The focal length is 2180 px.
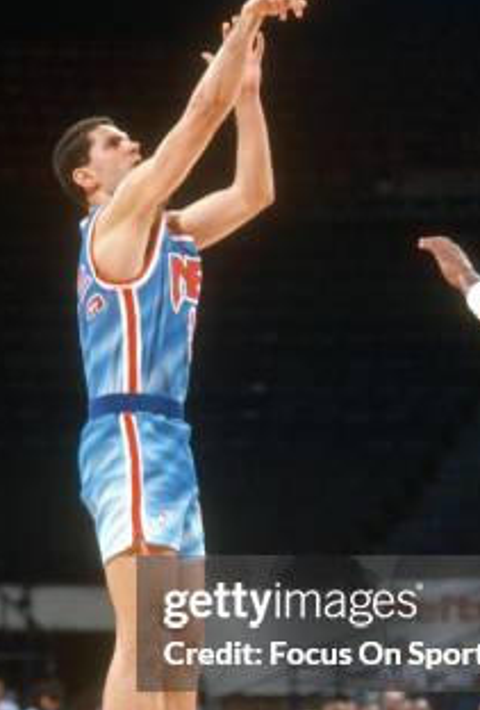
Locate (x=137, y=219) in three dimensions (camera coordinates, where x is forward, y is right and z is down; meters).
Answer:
(5.37, -0.25, -0.33)

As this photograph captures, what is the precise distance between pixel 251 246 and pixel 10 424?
417cm

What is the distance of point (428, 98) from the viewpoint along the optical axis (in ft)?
95.1

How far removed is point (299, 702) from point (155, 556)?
1923cm

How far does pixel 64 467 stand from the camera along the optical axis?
25479 mm

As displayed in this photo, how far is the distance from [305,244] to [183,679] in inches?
889

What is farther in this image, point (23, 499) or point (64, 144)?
point (23, 499)

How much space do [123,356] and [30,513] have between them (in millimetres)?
20206

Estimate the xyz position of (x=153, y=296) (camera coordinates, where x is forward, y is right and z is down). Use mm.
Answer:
(5429, -216, -145)

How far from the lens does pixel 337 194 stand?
28415 mm

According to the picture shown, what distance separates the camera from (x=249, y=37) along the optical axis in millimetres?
5358

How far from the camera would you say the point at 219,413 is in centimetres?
2599

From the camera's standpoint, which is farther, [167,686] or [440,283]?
[440,283]

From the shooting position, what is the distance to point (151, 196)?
533 cm

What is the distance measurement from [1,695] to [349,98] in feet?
35.6

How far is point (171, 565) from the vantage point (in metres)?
5.33

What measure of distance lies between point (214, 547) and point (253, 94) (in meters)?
19.1

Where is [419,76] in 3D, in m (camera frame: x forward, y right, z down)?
(29.18, 2.40, -3.73)

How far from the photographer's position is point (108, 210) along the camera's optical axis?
5.42 m

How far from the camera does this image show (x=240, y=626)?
585cm

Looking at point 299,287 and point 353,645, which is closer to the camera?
point 353,645
